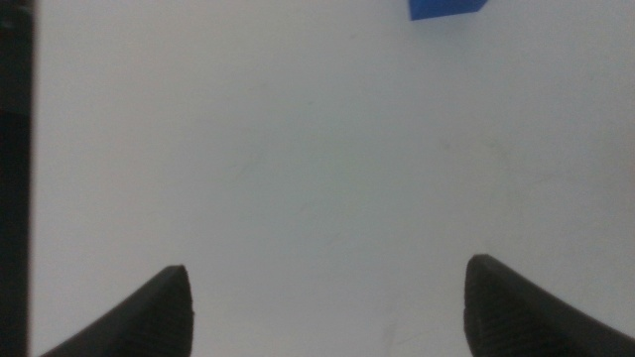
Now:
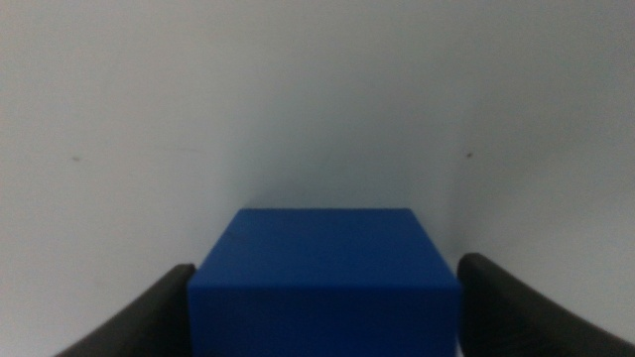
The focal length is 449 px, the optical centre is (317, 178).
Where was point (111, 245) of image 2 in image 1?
out of view
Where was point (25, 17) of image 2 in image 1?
out of view
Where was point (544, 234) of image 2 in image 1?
out of view
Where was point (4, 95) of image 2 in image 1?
out of view
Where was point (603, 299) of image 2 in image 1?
out of view
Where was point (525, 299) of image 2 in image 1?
on the gripper
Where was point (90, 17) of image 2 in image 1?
out of view
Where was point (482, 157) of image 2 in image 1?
out of view
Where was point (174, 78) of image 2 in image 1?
out of view
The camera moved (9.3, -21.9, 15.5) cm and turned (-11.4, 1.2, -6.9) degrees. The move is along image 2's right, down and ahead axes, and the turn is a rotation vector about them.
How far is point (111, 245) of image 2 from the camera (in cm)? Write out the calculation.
Same point in image 1: out of view, so can't triangulate
Estimated depth: about 13.8 cm
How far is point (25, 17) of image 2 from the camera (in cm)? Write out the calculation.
Same point in image 1: out of view, so can't triangulate
Estimated depth: about 12.7 cm
